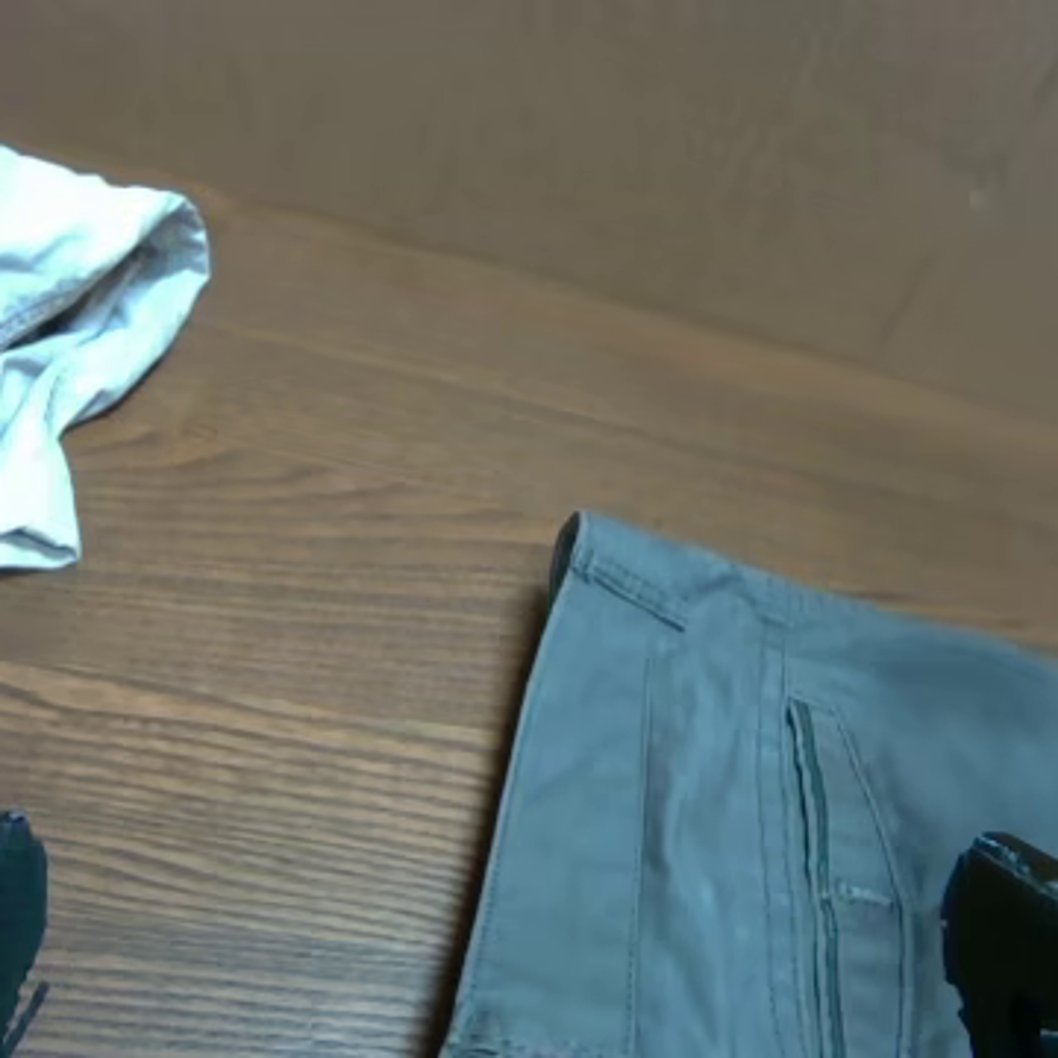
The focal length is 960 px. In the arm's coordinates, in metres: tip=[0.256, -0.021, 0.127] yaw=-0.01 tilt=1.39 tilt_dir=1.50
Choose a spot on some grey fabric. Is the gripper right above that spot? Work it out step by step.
Grey fabric: pixel (777, 745)
Going straight down, the gripper lands: below the image
Error right in the image ≈ 0.133 m
Error up in the image ≈ 0.147 m
Image right, in the arm's axes = (cos(yaw), sin(yaw)) = (cos(-0.01), sin(-0.01)) = (1.000, -0.010)
Image up, in the arm's axes = (-sin(yaw), cos(yaw)) = (0.010, 1.000)
Move = error right × image right + error up × image up = 0.133 × (1.000, -0.010) + 0.147 × (0.010, 1.000) = (0.134, 0.146) m
New position = tip + move = (0.256, -0.021) + (0.134, 0.146) = (0.390, 0.125) m
Length of the move = √(0.134² + 0.146²) = 0.198 m
Lined up (within 0.02 m)? 0.198 ≥ 0.02, so no
